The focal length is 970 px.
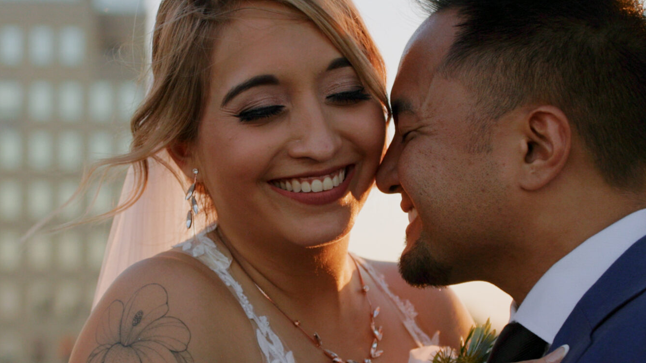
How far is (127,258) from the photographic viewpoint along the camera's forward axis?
10.2 feet

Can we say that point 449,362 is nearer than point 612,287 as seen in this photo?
No

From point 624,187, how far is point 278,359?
987 millimetres

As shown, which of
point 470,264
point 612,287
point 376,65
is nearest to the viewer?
point 612,287

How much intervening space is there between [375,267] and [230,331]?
107cm

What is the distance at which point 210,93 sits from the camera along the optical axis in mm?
2568

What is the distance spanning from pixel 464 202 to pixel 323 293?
816mm

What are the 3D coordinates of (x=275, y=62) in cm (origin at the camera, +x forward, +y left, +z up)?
(248, 12, 30)

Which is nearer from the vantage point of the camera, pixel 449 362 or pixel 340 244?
pixel 449 362

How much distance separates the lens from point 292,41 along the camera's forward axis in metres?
2.50

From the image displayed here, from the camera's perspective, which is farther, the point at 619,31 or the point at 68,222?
the point at 68,222

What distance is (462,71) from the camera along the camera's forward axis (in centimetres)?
220

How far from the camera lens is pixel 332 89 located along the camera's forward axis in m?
2.54

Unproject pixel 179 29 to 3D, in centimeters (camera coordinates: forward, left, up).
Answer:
(262, 39, 41)

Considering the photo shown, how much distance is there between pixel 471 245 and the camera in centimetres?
222

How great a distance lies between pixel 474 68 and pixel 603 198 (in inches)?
15.8

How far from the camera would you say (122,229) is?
3138mm

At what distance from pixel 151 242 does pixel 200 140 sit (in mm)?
664

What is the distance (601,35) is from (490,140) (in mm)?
312

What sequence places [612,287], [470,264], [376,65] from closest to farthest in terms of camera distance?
[612,287] < [470,264] < [376,65]

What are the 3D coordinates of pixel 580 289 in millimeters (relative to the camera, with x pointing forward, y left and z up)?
(1986, -520, -221)

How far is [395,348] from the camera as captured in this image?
3.03m

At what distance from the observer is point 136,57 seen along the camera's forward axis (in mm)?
2945
